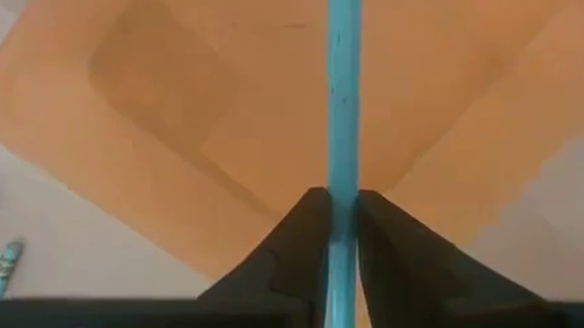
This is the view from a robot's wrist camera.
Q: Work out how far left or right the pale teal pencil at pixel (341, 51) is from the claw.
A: left 0.2 cm
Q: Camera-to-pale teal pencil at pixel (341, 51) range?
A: roughly 9.7 cm
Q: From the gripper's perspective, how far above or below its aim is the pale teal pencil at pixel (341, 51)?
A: up 4.0 cm
